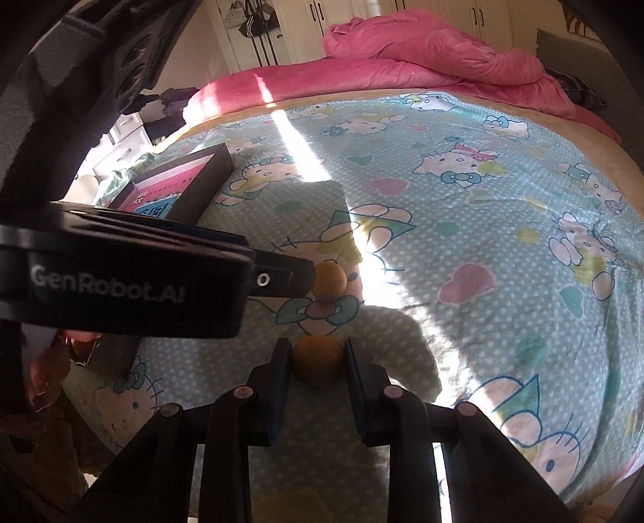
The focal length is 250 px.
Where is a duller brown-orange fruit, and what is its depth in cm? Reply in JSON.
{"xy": [318, 362], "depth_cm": 10.4}
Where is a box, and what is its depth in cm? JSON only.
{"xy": [209, 181], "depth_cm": 24.7}
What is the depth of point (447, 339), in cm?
10.7
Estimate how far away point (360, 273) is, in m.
0.15
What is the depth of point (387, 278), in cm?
14.4
